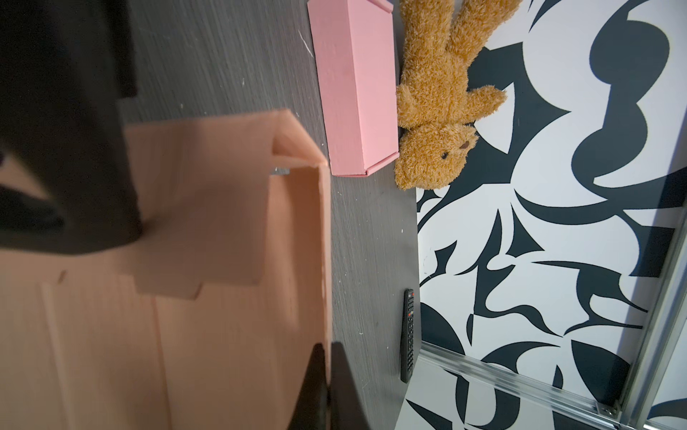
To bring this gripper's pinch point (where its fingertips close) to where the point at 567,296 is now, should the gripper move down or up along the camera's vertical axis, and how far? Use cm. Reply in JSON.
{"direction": "down", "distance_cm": 10.7}

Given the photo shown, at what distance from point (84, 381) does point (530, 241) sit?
26.40 inches

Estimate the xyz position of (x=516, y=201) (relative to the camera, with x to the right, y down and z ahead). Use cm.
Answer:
(39.0, -3.0, 49.6)

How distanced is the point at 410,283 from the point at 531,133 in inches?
14.32

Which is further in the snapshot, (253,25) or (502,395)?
(502,395)

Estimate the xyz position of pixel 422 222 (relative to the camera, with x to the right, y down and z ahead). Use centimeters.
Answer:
(24.2, 1.5, 61.8)

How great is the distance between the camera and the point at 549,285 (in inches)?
20.37

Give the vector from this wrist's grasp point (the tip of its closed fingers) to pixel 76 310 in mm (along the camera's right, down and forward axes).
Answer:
(-104, -14, 6)

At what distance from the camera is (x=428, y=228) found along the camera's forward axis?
2.014ft

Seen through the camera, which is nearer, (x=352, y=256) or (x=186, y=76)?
(x=186, y=76)

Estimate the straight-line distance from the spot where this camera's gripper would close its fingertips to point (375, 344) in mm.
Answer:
350

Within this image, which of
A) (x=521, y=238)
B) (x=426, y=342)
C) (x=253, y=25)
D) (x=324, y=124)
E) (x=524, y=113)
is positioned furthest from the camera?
(x=426, y=342)

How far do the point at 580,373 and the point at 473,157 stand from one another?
1.707 feet

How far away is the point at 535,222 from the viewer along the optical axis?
49.2 centimetres

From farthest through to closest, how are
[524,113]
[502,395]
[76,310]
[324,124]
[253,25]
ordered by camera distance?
[502,395]
[524,113]
[324,124]
[253,25]
[76,310]

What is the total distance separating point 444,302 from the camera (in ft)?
2.188

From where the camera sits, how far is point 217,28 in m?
0.153

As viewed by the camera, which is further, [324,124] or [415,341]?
[415,341]

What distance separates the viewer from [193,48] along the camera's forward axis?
14.2 centimetres

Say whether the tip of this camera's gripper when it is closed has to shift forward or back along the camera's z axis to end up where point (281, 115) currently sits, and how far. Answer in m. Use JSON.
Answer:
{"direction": "back", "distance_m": 0.028}

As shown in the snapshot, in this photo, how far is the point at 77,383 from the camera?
4.13 inches

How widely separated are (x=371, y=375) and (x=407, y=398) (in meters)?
0.349

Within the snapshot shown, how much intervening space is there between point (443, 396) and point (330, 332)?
29.14 inches

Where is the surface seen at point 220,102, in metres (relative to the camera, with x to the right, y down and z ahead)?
(-0.070, -0.070, 0.158)

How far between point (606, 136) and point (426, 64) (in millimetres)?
324

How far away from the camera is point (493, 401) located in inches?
23.81

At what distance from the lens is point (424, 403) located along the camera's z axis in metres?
0.626
